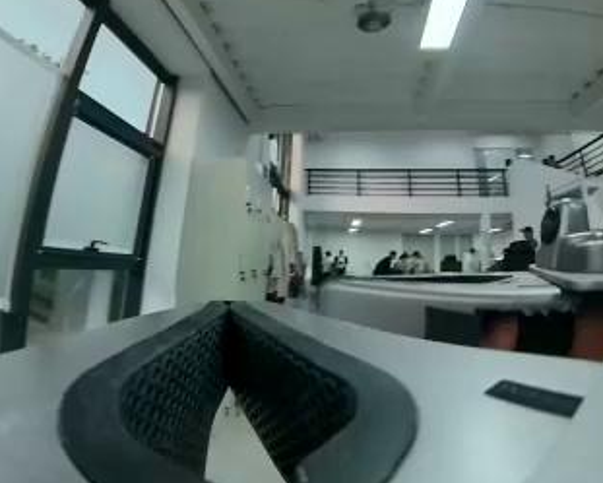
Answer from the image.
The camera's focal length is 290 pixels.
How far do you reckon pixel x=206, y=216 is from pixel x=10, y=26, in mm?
1445 millimetres
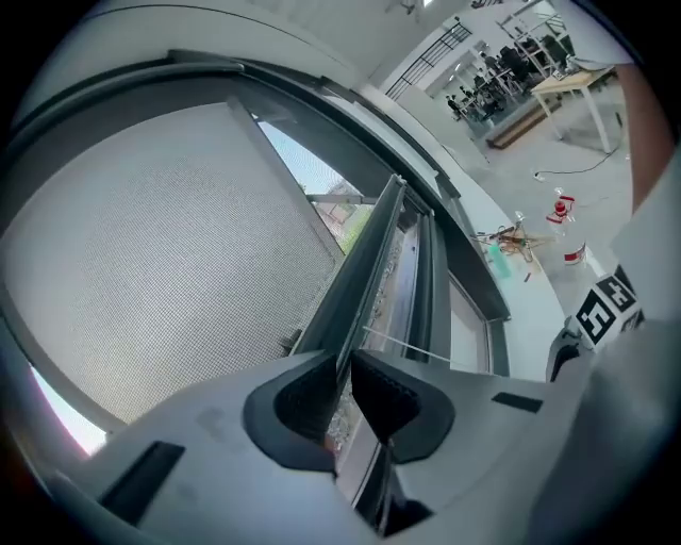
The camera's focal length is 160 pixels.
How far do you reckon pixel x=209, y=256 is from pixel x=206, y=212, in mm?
108 millimetres
